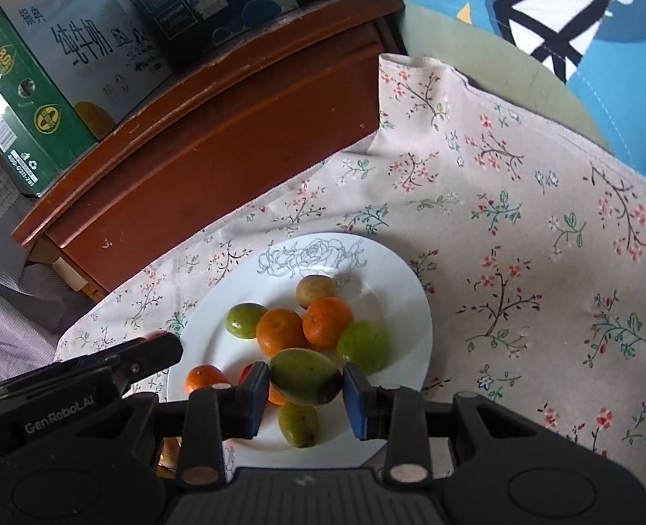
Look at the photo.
Prompt: How much distance separates the camera from the point at (x=483, y=307) in mm?
Response: 205

Prompt: Check if the point at (x=567, y=285) is closer to camera than the point at (x=342, y=52). Return a boolean.
Response: True

Prompt: Tell me which of the point at (x=356, y=393) and the point at (x=139, y=160) is more distant from the lens.
Response: point at (x=139, y=160)

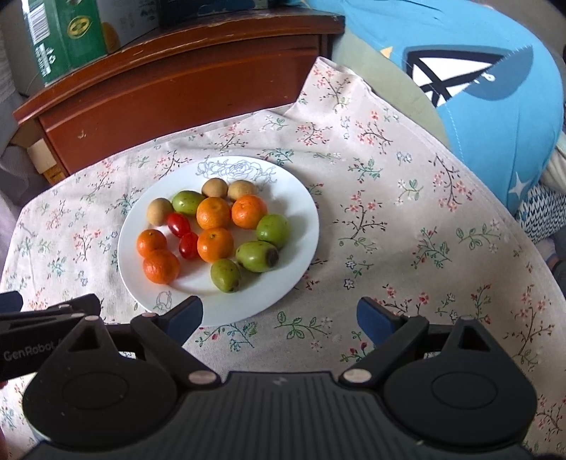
Prompt: How much distance separates the camera from the point at (x=387, y=408) in mm?
Response: 45

Prompt: Check if the point at (x=258, y=128) is closer to camera than the point at (x=334, y=358). Return a boolean.
Response: False

Prompt: Tell me which of the point at (x=464, y=195) and the point at (x=71, y=172) is more distant from the lens.
Response: point at (x=71, y=172)

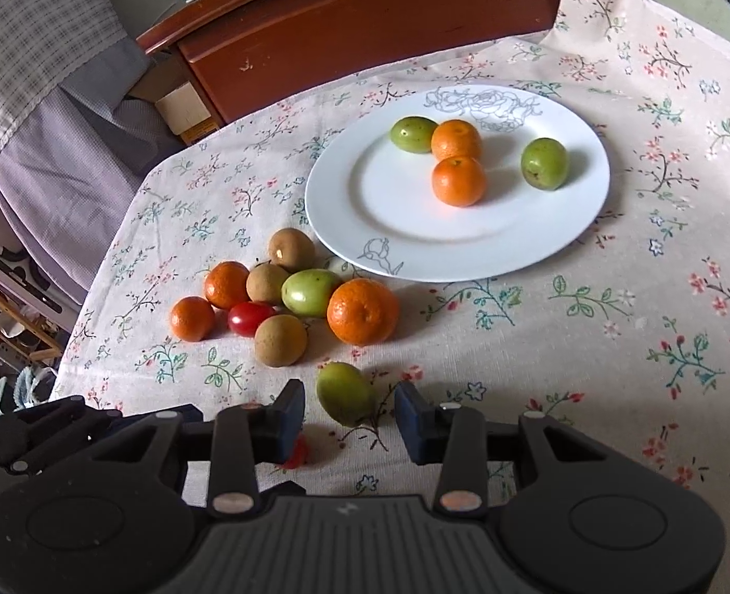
Prompt: How much distance separates the camera from the point at (x=377, y=163) in mm?
Response: 269

Prompt: Check if the point at (x=546, y=327) is closer to camera than the point at (x=76, y=211). Return a boolean.
Response: True

Prompt: Tell me which of the point at (x=126, y=245) and the point at (x=330, y=505) is more distant from the lens.
Response: point at (x=126, y=245)

